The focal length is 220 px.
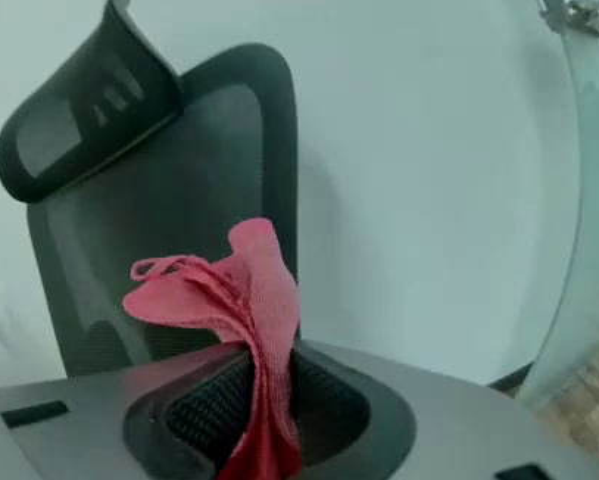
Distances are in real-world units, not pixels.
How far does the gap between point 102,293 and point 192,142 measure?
25.7cm

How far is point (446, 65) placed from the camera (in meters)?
0.26

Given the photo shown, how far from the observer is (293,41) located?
0.26m

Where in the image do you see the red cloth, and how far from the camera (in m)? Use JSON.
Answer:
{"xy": [242, 330], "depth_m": 0.095}

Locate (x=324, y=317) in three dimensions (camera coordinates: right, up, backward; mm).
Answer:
(29, -88, -248)

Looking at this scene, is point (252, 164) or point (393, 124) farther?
point (393, 124)

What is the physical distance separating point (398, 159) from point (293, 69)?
18.7cm

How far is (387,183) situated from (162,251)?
283 mm

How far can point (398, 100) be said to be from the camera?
26.4 cm

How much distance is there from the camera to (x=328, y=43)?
0.26m

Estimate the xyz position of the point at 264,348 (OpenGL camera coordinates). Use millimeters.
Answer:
(-15, -47, -90)

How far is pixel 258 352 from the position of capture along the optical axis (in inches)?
3.56

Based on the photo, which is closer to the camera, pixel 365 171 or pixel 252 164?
pixel 252 164

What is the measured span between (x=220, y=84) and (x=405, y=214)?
0.26m

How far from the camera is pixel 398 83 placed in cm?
26.5

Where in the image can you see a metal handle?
[580, 6]

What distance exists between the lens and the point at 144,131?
18.9 cm

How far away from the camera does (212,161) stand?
206 millimetres
